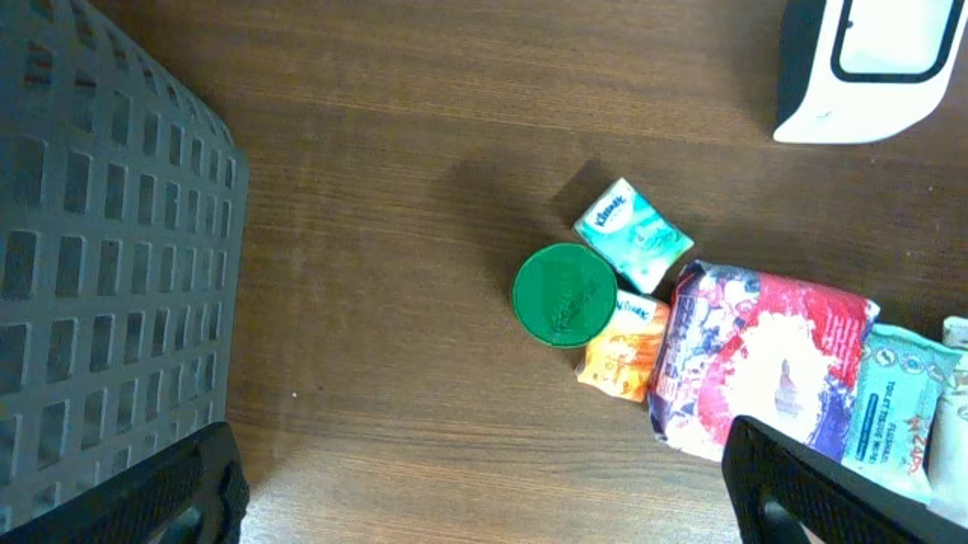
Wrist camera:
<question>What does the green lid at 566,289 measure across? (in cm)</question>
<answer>6.4 centimetres</answer>
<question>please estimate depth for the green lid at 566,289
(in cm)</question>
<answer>31.0 centimetres</answer>
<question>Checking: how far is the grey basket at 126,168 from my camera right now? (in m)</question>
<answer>0.242 metres</answer>
